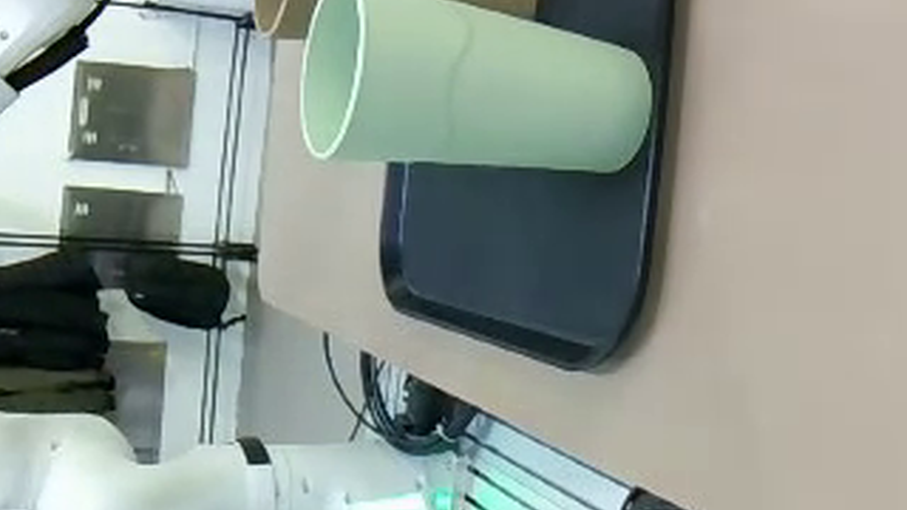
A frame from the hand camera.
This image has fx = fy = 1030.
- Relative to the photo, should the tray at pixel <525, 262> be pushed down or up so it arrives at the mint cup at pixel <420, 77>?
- up
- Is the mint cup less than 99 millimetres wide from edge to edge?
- yes
